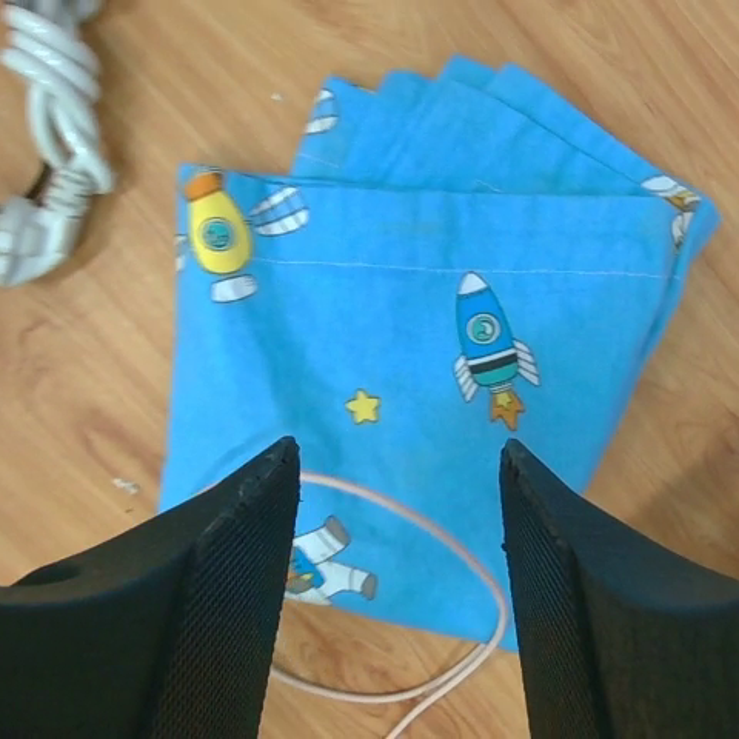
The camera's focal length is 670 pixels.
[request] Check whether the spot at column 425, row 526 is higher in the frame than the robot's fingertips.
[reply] No.
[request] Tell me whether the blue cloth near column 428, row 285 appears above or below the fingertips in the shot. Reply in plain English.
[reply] In the shot, the blue cloth near column 428, row 285 is above the fingertips.
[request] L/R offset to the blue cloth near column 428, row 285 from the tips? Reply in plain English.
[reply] For the blue cloth near column 428, row 285: 0.7cm to the right.
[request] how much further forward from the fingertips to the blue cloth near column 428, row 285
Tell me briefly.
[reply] 9.5cm or so.
